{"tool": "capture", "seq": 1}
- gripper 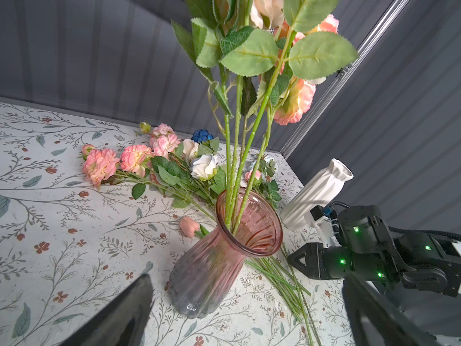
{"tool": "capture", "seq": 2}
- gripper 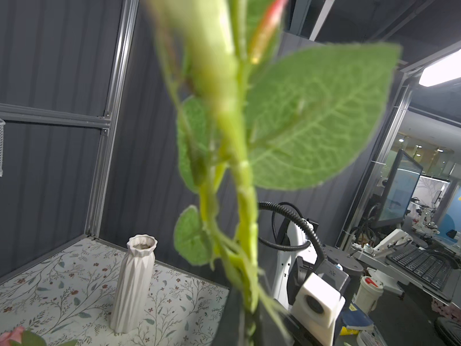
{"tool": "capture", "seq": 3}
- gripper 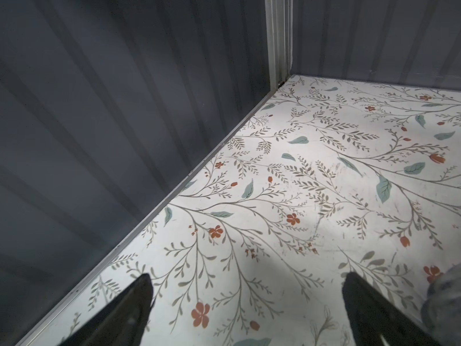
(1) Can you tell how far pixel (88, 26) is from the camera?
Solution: Depth: 20.9 cm.
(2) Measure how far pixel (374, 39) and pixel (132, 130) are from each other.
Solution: 46.8 cm or so.
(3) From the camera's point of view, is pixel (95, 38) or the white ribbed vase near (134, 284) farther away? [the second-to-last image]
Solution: Pixel (95, 38) is further away.
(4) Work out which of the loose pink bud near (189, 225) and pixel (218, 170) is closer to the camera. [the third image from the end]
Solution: That's the loose pink bud near (189, 225).
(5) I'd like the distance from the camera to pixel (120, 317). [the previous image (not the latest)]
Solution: It's about 54.0 cm away.
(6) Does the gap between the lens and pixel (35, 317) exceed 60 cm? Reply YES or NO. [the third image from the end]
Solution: NO
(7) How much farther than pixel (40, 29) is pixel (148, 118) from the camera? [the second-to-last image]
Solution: Around 26.6 cm deeper.
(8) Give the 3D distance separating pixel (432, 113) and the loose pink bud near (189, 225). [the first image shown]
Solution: Best guess: 79.4 cm.
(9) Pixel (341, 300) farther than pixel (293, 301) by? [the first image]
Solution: 7.3 cm.
